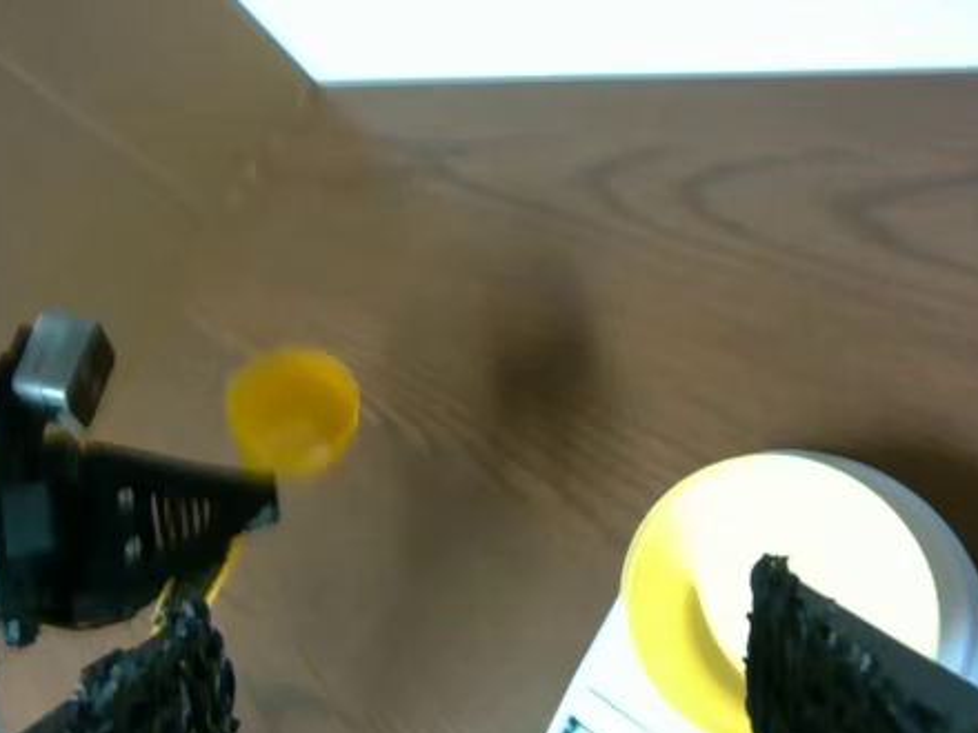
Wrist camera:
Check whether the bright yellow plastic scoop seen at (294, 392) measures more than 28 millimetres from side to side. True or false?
true

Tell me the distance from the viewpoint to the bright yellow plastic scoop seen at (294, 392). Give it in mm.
I'd say 368 millimetres.

